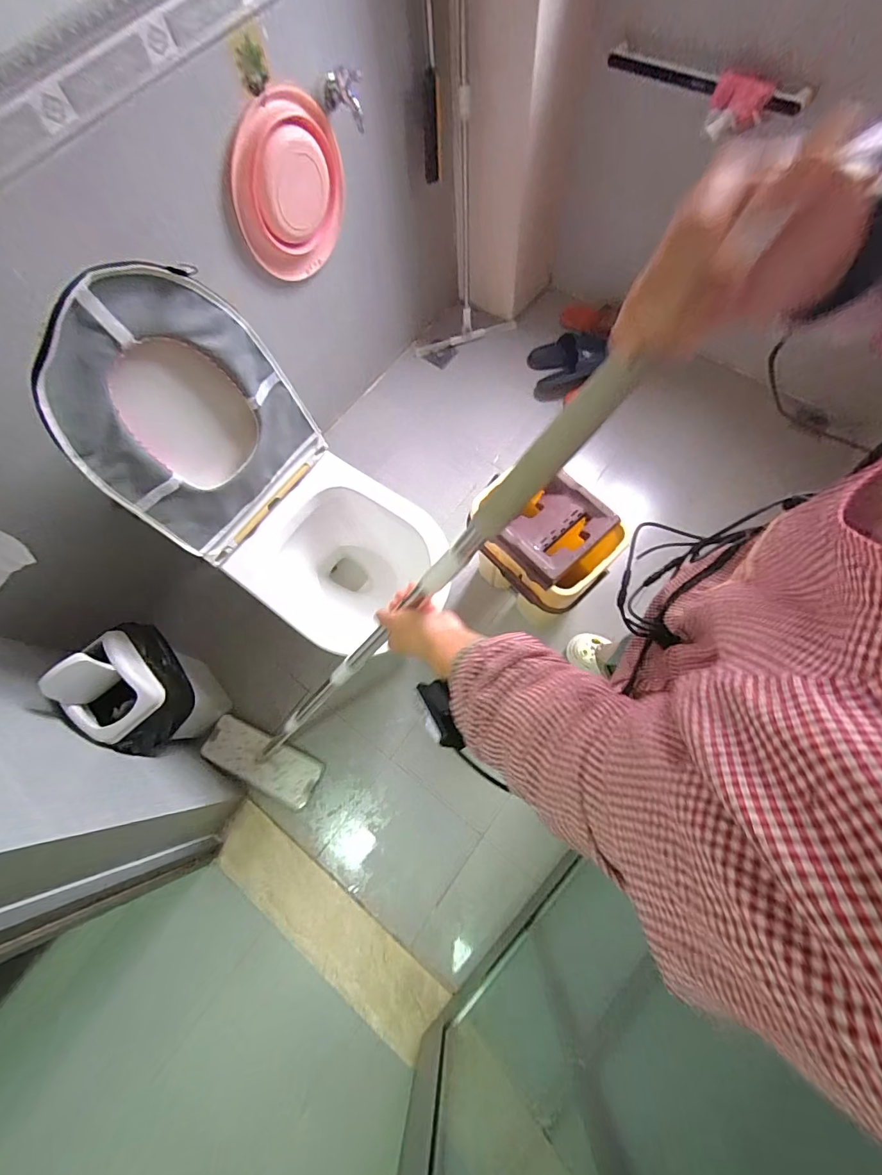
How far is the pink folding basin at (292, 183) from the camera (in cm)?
99.4
